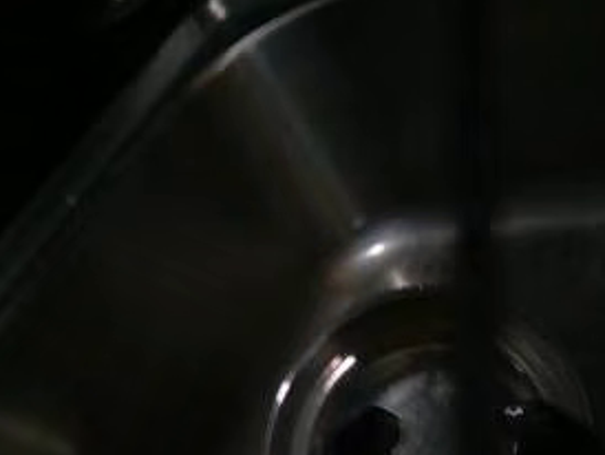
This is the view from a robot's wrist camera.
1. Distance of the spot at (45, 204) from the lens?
Estimated at 19.0 inches.
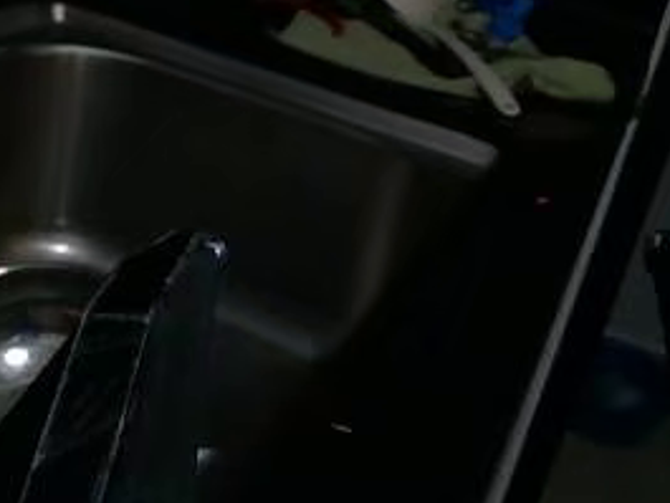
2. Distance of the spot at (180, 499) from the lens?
Estimated at 3.5 inches.
